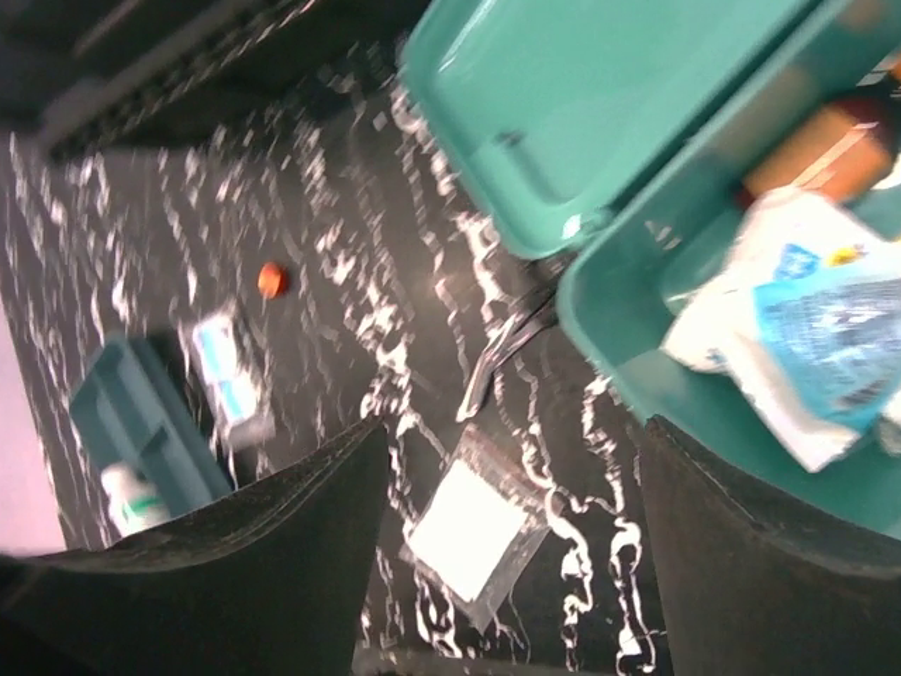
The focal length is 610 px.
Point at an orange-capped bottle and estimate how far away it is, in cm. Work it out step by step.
Pixel: (836, 155)
Edges: (824, 104), (886, 173)
Apparent size = √((886 − 824)² + (173 − 104)²) = 93 px
Physical size ≈ 4.1 cm
Distance from the camera = focal length × physical size / apparent size = 610 × 4.1 / 93 = 26.9 cm
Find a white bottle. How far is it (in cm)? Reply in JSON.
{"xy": [135, 506], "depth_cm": 61.2}
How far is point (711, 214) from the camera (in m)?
0.310
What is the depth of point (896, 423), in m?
0.268
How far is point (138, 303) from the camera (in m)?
0.616
